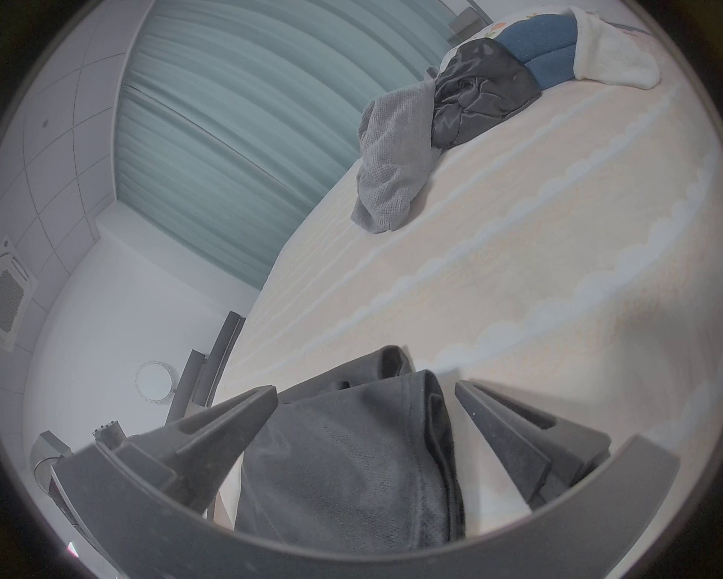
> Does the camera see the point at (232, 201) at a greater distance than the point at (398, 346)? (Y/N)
Y
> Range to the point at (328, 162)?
Roughly 4.0 ft
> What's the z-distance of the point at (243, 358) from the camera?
Roughly 2.0 ft
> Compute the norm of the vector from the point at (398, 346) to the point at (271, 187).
Roughly 5.6 ft
